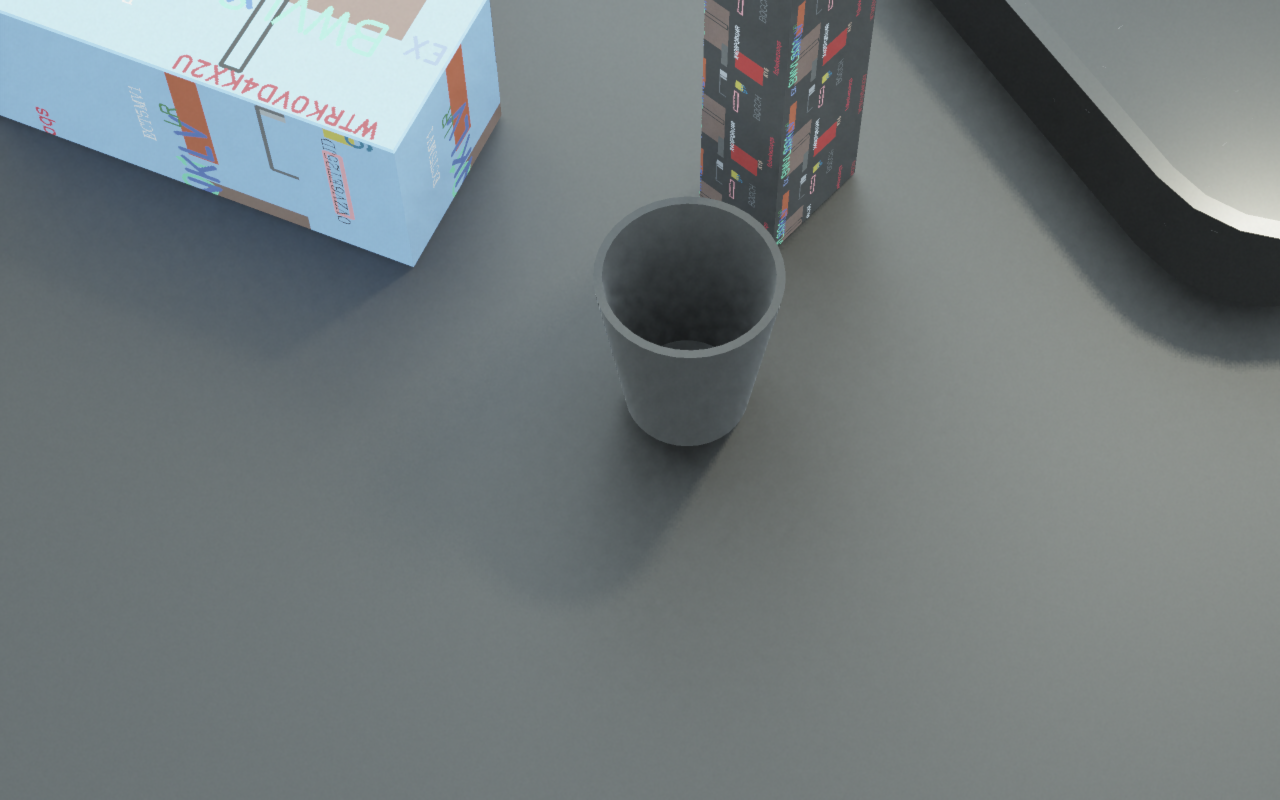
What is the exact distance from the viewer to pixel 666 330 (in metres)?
0.83

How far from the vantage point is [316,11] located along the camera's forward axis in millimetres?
824

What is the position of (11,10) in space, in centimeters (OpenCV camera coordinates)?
(-23.0, -14.3, 82.5)

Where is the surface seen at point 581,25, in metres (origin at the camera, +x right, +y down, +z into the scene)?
(-0.024, -0.152, 0.914)

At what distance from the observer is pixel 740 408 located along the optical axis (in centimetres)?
80.6

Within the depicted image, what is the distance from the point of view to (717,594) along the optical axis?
0.79 metres

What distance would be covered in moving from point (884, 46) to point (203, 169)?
10.82 inches

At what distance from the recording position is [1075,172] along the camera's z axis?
0.88m

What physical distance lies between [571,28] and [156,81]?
0.18 m

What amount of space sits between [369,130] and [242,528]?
0.486 ft

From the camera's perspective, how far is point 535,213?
86.8 cm

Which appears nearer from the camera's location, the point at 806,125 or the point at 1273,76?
the point at 806,125

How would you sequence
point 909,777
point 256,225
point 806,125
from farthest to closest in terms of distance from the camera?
point 256,225 → point 806,125 → point 909,777

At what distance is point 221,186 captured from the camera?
2.839ft

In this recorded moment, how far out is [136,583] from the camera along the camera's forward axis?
79.0 cm

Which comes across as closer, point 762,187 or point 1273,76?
point 762,187

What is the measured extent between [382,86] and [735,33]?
0.429 feet
